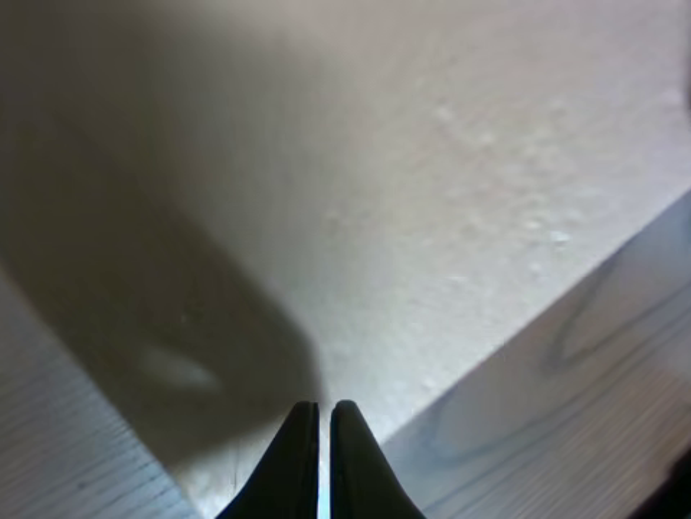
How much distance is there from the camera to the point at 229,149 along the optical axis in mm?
94

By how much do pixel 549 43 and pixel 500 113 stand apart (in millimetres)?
22

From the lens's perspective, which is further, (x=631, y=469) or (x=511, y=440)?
(x=631, y=469)

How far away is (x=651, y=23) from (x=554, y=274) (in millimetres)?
73

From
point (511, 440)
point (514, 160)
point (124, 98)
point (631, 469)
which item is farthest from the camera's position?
point (631, 469)

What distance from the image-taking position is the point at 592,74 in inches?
4.81

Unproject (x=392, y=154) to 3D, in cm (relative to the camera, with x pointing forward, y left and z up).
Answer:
(10.5, -1.0, 2.3)

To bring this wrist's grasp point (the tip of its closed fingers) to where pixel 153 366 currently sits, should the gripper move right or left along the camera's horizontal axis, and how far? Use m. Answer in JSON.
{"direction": "left", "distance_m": 0.035}

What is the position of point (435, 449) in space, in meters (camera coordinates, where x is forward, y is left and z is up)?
(0.255, -0.048, -0.103)

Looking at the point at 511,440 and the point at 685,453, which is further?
the point at 685,453

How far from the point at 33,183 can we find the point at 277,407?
2.64 inches

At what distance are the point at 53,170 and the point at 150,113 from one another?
0.022m

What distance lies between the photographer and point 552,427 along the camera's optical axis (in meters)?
0.291

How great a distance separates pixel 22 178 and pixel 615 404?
347 millimetres

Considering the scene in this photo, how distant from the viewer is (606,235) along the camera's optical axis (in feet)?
0.426

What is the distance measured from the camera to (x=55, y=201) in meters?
0.088

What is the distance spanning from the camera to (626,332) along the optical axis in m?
0.306

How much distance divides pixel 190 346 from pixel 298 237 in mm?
33

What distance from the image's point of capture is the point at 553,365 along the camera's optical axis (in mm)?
283

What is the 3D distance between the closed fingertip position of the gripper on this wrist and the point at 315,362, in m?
0.014

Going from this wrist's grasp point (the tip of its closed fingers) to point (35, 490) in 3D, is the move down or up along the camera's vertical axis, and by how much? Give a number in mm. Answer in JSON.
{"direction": "down", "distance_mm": 56}

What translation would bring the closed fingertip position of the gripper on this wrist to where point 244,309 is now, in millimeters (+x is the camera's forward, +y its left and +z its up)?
(4, 16, 23)

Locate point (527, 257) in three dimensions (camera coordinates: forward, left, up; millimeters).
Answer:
(120, -46, 1)

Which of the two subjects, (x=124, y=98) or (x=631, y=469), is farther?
(x=631, y=469)

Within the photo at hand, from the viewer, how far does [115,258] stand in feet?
0.303

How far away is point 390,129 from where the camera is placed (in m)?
0.104

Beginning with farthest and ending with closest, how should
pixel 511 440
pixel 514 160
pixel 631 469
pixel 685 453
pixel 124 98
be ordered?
pixel 685 453
pixel 631 469
pixel 511 440
pixel 514 160
pixel 124 98
